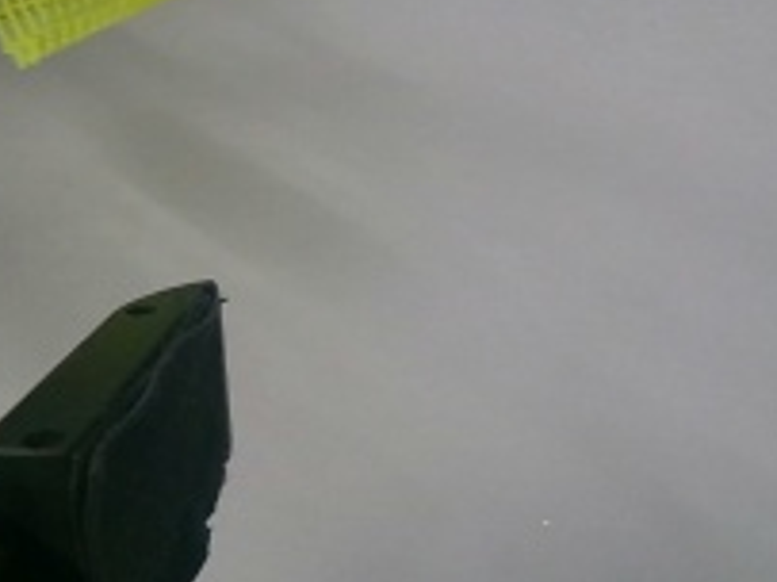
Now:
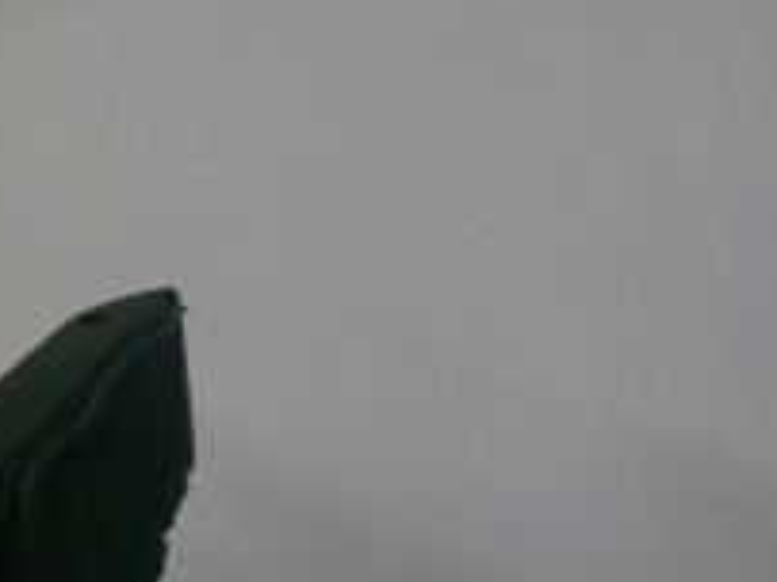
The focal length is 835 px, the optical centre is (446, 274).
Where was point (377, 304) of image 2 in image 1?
[579, 567]
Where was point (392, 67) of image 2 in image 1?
[577, 203]
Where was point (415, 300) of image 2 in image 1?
[620, 565]
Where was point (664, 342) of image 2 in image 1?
out of view
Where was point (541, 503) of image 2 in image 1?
out of view
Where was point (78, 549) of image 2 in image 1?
on the gripper
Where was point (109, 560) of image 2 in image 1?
on the gripper
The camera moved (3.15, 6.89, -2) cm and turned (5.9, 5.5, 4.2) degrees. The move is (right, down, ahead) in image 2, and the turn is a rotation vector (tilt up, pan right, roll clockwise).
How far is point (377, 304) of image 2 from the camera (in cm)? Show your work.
Same point in image 1: (579, 567)
Lens distortion: small
Corrected for the turn = (579, 567) rotated by (-5.9, -5.5, -4.2) degrees = (527, 655)
Shift in y = 655 - 304 = 351 px
Pixels from centre = 655 - 274 = 381 px
Depth = (focal length · move down - pixels from centre · move ahead) / shift = (835 · 6.89 - 381 · (-2)) / 351 = (5753.15 - (-762)) / 351 = 6515.15 / 351 = 18.6 cm
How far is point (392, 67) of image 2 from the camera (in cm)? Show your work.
Same point in image 1: (577, 203)
Lens distortion: small
Corrected for the turn = (577, 203) rotated by (-5.9, -5.5, -4.2) degrees = (493, 283)
Shift in y = 283 - 67 = 216 px
Pixels from centre = 283 - 274 = 9 px
Depth = (focal length · move down - pixels from centre · move ahead) / shift = (835 · 6.89 - 9 · (-2)) / 216 = (5753.15 - (-18)) / 216 = 5771.15 / 216 = 26.7 cm
